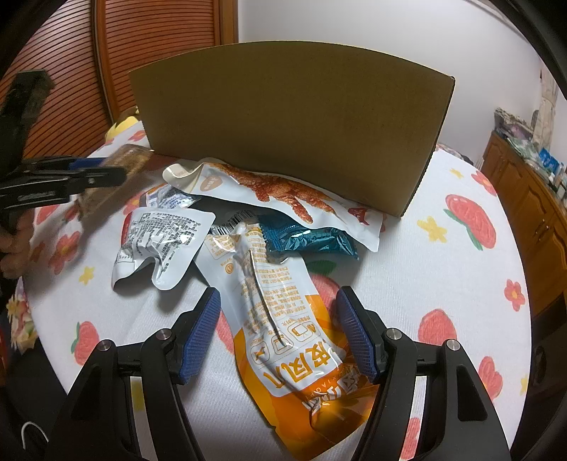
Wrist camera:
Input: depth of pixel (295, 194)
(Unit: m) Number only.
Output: 0.143
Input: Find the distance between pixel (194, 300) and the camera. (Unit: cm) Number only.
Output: 12.1
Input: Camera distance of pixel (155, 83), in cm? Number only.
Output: 15.3
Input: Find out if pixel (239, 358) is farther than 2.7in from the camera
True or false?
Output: True
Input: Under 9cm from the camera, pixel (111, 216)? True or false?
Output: False
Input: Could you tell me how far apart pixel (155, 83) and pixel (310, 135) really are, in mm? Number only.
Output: 165
